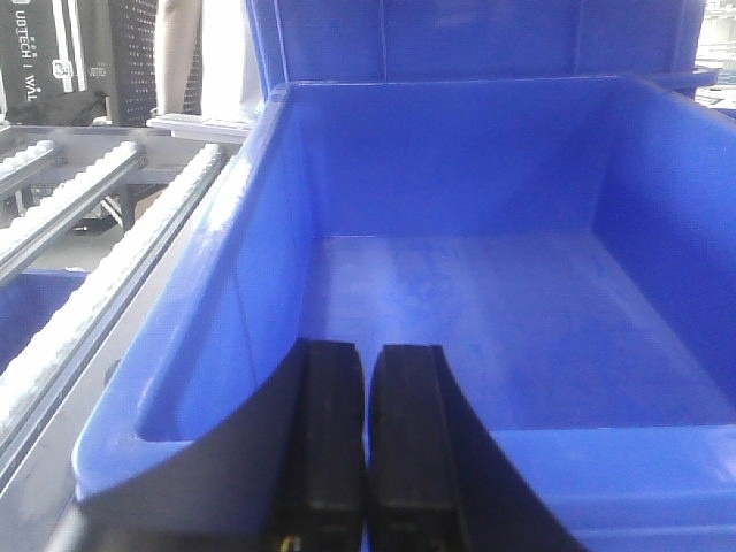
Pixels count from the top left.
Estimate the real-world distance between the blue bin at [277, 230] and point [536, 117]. 11.9 inches.
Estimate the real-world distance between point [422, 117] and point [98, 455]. 18.2 inches.
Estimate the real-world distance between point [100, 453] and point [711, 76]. 24.8 inches.
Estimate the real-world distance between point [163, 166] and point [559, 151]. 28.2 inches.
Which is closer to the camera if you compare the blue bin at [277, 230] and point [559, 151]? The blue bin at [277, 230].
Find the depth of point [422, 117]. 22.0 inches.
